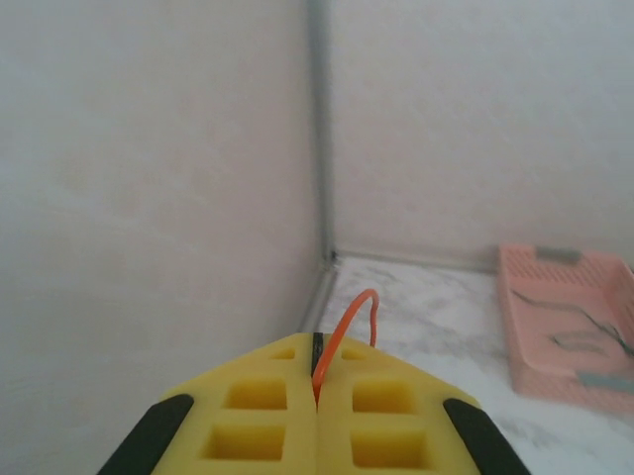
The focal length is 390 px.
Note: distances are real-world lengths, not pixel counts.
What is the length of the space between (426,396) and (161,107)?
0.31 m

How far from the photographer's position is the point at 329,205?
0.85 meters

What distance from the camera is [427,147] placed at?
0.72 meters

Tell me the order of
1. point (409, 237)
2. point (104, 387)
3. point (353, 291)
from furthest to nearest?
point (409, 237)
point (353, 291)
point (104, 387)

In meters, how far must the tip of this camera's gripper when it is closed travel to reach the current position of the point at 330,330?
0.63

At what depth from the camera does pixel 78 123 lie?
23.2cm

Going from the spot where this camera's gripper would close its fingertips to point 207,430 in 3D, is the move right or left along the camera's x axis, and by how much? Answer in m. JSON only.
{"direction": "left", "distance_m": 0.017}

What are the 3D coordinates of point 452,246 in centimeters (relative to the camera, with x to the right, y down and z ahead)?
(29.4, 2.2, 82.9)

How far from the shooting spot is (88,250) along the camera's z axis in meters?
0.25

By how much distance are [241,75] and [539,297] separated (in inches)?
26.14

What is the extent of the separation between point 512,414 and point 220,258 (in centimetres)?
47.0

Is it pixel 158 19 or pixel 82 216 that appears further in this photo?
pixel 158 19

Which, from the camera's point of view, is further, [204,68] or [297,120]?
[297,120]

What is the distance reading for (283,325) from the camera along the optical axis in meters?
0.71

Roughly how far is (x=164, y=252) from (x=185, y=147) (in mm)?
96

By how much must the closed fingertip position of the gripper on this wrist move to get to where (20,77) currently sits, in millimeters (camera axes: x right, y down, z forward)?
(-152, -111, 100)

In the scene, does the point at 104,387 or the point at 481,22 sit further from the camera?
the point at 481,22

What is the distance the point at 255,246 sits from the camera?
0.54 m

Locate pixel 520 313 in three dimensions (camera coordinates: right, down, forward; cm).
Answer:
(37.7, 14.0, 70.4)

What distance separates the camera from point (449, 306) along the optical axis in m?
0.74

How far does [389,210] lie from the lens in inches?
32.45

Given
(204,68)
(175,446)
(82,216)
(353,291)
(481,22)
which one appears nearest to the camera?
(175,446)

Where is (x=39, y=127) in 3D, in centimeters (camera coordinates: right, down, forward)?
(-15.0, -6.0, 20.8)

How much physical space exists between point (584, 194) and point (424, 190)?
10.98 inches

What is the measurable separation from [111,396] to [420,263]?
676 millimetres

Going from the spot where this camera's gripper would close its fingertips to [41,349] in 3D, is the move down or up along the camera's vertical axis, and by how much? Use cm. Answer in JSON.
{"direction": "down", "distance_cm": 3.8}

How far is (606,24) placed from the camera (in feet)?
1.78
